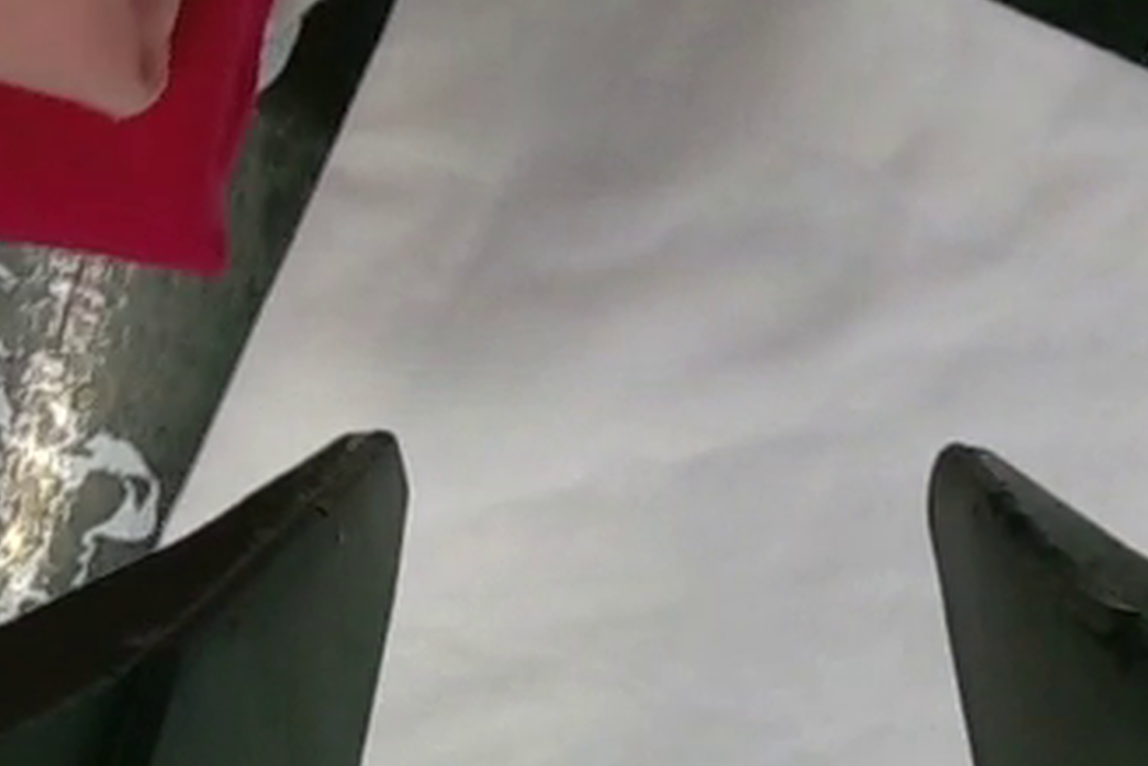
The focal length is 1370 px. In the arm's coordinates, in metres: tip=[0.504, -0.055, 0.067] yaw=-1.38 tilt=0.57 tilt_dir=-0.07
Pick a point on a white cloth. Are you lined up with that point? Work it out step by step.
White cloth: at (705, 218)
Going straight down, the gripper lands at: (613, 337)
Offset right in the image ≈ 0.013 m
Offset up in the image ≈ 0.017 m
Image right, in the arm's axes = (cos(yaw), sin(yaw)) = (cos(-1.38), sin(-1.38)) = (0.190, -0.982)
Image up, in the arm's axes = (-sin(yaw), cos(yaw)) = (0.982, 0.190)
Move = offset right * image right + offset up * image up = 0.013 * (0.190, -0.982) + 0.017 * (0.982, 0.190) = (0.019, -0.010) m
Target = tip + move = (0.504, -0.055) + (0.019, -0.010) = (0.523, -0.065) m
Distance to move = sqrt(0.019^2 + (-0.010)^2) = 0.021 m
Lined up (within 0.02 m)? 0.021 >= 0.02, so no
